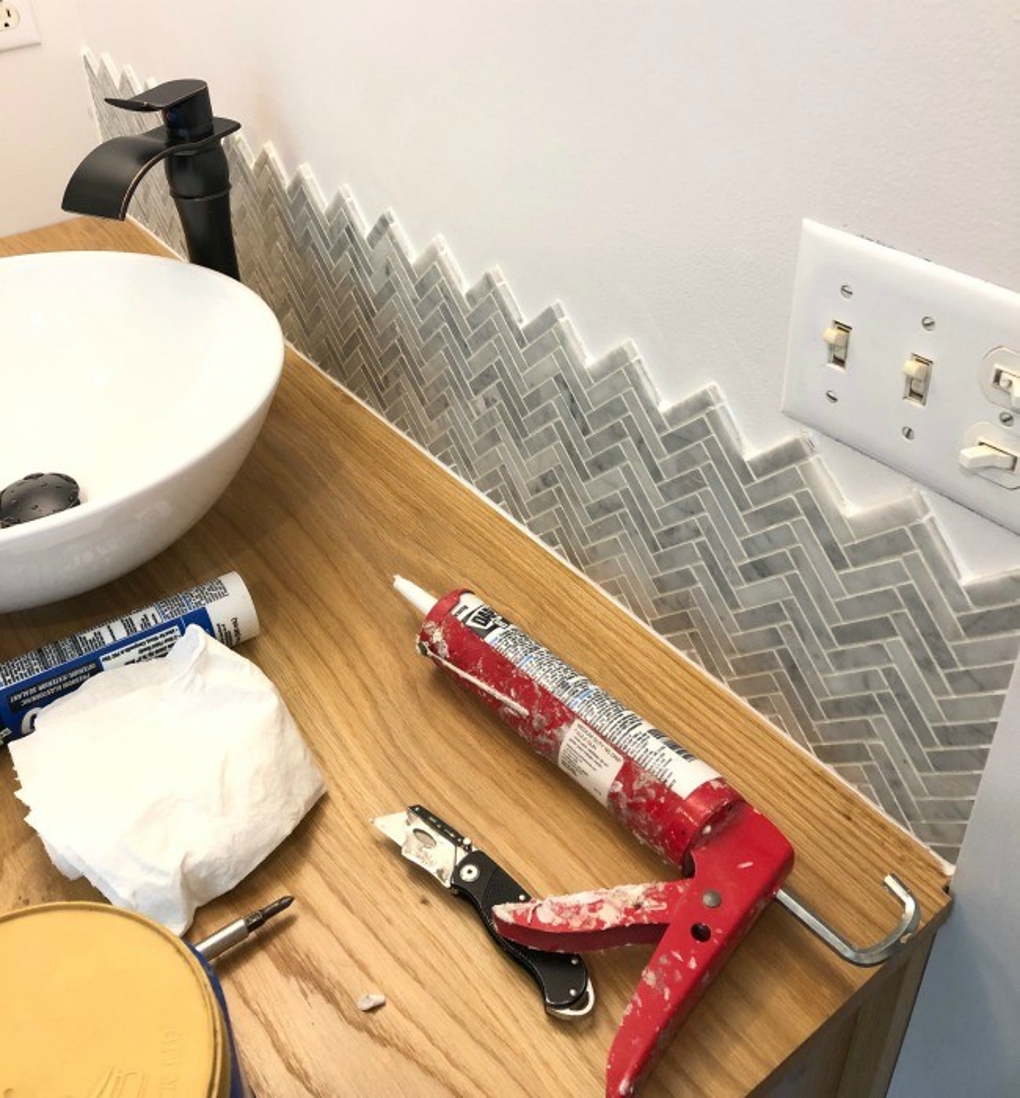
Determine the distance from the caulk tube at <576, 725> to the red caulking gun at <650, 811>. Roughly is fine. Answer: About 8 centimetres.
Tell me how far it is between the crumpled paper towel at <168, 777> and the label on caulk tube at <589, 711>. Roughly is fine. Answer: About 25 centimetres.
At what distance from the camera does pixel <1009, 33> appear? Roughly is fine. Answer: About 81 centimetres.
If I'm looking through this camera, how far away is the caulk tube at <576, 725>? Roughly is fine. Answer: About 102 centimetres.
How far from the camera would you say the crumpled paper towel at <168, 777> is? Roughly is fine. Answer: About 101 centimetres.
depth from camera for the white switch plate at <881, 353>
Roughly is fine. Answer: About 92 centimetres.
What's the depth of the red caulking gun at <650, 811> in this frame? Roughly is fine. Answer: About 98 centimetres.
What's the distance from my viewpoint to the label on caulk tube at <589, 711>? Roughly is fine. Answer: About 103 centimetres.
